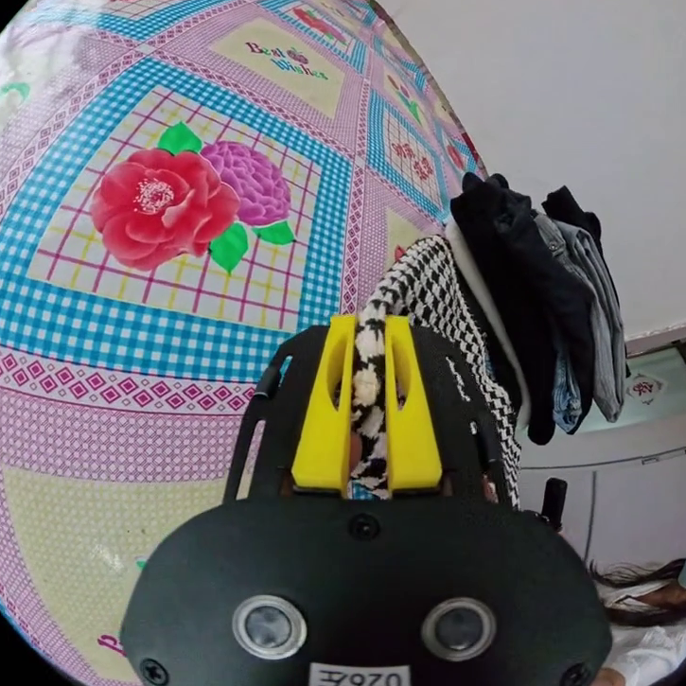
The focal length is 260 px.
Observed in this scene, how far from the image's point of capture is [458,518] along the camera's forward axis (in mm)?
47

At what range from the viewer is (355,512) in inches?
2.04

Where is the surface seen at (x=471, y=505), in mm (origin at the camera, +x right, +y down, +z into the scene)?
(28, 37, 49)

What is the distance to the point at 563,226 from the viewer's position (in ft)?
0.900

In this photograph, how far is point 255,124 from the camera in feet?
0.531

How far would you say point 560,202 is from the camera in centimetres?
28.6

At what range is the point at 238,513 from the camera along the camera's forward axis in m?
0.052

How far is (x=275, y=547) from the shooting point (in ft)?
0.151

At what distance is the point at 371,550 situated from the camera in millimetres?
45

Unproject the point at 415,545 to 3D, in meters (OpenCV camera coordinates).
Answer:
(0.014, 0.042, 0.044)

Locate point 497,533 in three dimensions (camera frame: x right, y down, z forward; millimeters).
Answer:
(32, 42, 43)

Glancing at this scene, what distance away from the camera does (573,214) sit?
0.278 meters

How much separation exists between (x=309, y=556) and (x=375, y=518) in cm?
1.6
